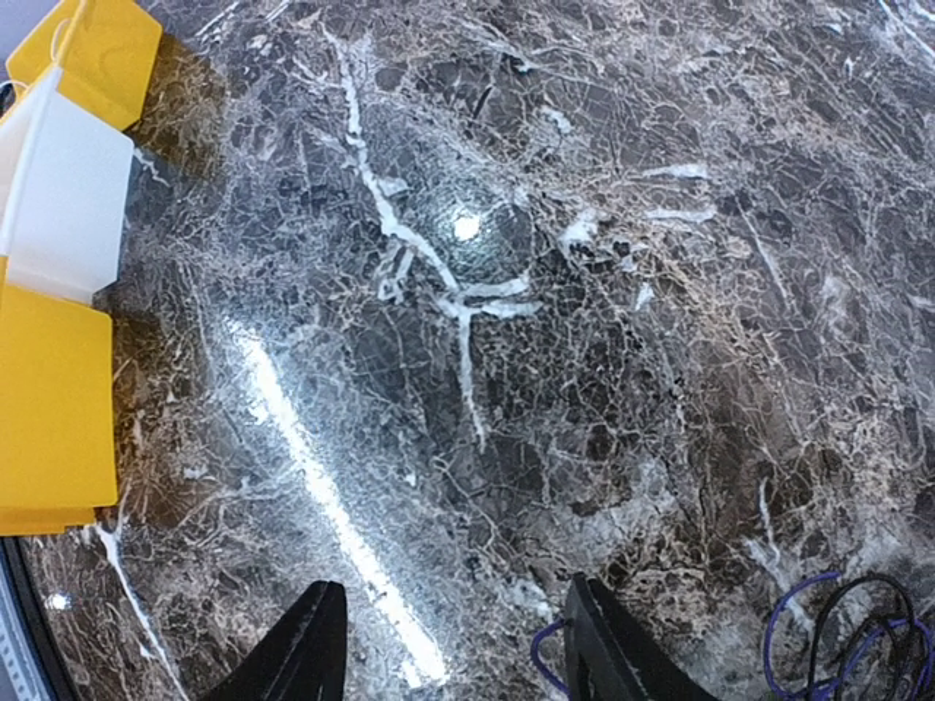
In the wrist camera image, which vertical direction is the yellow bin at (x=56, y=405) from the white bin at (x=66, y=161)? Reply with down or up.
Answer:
Down
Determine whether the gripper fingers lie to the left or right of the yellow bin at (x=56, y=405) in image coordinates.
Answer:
Right
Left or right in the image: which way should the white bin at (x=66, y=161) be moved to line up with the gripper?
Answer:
Right
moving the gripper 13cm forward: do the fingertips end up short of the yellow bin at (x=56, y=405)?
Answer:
No
